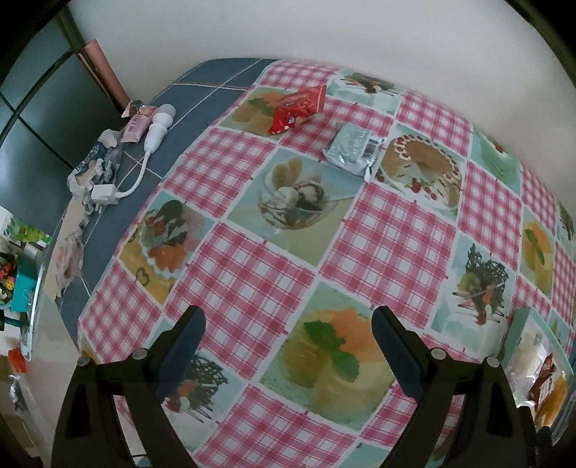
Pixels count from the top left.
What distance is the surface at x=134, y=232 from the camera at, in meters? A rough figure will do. 0.25 meters
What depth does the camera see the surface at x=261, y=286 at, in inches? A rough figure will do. 8 inches
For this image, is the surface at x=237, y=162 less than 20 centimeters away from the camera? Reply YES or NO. NO
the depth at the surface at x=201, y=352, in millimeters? 191 millimeters
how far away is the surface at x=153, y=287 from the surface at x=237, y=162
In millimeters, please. 183 millimeters
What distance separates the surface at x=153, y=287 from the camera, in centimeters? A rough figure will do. 22 centimeters
